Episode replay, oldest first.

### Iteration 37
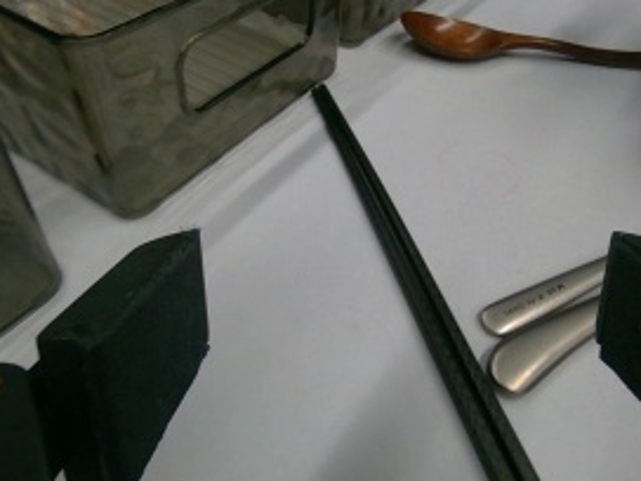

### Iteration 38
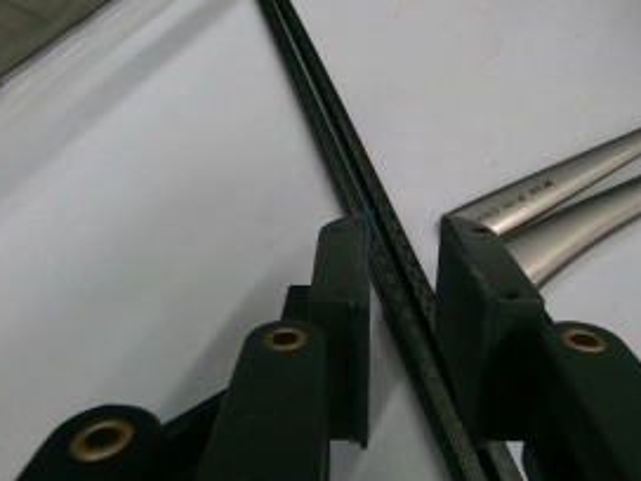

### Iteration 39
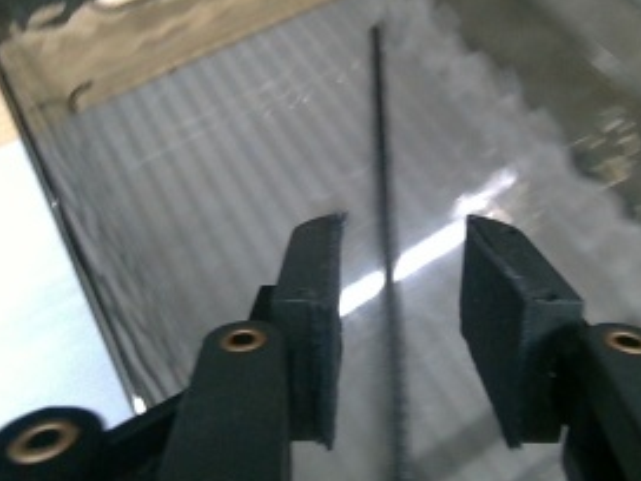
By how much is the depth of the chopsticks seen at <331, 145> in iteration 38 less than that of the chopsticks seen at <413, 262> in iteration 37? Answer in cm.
4.7 cm

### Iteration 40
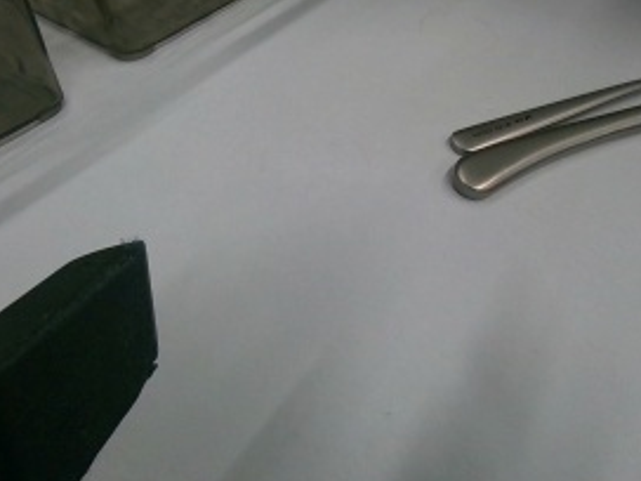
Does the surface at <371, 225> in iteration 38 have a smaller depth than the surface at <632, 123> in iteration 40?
yes
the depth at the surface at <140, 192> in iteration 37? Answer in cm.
20.0 cm

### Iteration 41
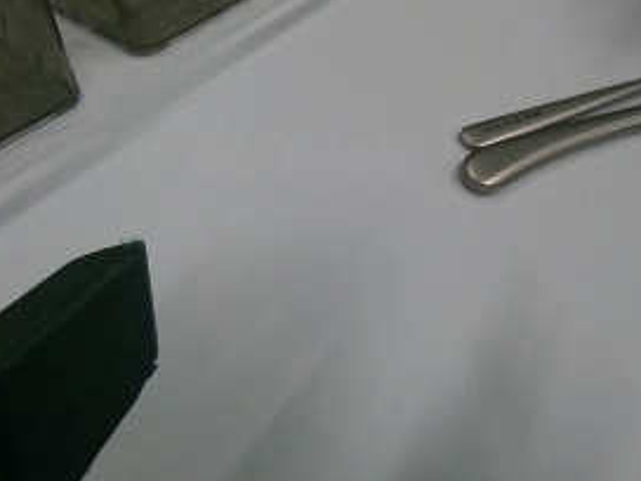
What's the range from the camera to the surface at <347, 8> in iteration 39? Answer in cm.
25.8 cm
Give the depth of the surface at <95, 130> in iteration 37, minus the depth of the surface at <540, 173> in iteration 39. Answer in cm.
-3.4 cm
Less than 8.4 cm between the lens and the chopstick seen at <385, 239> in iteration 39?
no
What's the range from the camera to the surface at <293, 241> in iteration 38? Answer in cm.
13.8 cm
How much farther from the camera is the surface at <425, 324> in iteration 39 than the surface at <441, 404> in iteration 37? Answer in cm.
2.7 cm
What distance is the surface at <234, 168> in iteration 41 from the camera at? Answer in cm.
18.7 cm
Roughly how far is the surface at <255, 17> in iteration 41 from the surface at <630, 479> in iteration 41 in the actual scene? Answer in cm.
23.5 cm
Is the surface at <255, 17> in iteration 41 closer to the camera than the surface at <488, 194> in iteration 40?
no
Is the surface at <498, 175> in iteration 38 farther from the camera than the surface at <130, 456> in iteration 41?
yes
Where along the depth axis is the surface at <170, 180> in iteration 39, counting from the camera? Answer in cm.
22.7 cm
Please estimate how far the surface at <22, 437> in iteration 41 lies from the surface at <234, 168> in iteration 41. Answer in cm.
13.6 cm
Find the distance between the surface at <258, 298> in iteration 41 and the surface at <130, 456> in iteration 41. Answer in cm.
5.2 cm
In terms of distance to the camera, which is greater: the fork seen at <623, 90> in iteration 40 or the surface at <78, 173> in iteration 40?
the fork seen at <623, 90> in iteration 40
